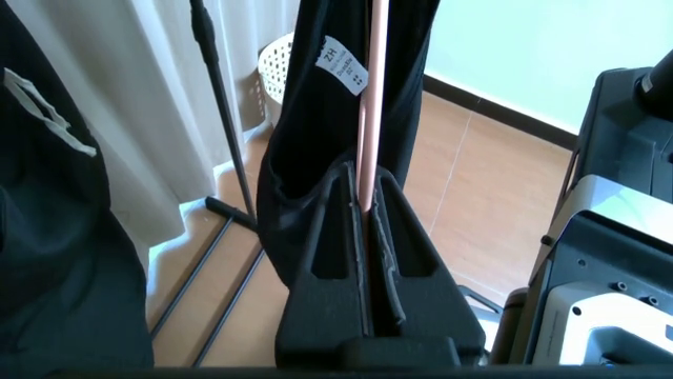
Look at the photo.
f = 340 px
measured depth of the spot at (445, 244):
129 cm
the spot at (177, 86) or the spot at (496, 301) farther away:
the spot at (496, 301)
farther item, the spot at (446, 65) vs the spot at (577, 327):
the spot at (446, 65)
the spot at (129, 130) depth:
83 cm
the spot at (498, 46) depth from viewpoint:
139 cm
